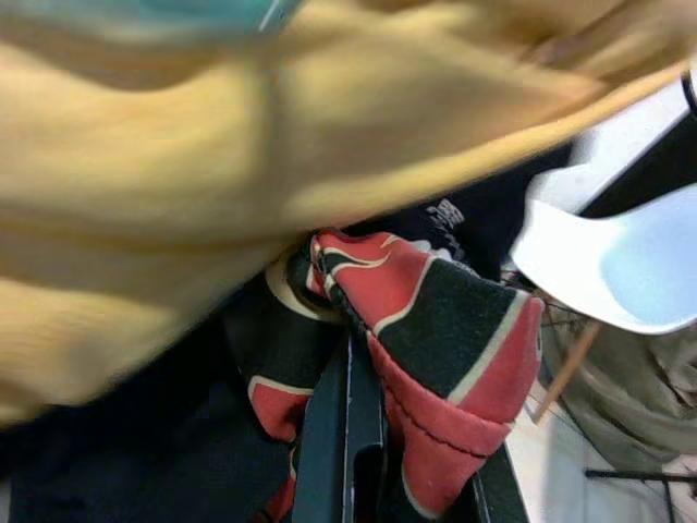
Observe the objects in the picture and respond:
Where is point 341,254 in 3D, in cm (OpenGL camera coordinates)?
(-0.2, 0.1, -8.7)

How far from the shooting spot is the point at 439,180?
0.088 meters

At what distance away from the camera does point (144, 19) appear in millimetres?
77

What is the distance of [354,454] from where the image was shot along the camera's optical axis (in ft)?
0.222

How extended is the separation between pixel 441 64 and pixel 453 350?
48 millimetres

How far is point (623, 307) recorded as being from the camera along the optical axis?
88.8cm

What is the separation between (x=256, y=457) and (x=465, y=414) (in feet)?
0.225

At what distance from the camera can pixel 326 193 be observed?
0.088 m

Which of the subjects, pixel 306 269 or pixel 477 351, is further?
pixel 306 269

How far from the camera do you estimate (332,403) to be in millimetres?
77

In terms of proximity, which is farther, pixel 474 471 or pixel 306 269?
pixel 306 269

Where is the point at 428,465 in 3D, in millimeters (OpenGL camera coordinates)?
(11, -30, -63)

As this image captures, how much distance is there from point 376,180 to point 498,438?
50 millimetres

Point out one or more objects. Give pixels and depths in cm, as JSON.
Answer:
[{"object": "red-and-black patterned cloth", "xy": [435, 359], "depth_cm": 6.7}]

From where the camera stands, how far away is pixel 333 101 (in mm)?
74

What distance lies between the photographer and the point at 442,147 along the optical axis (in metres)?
0.086
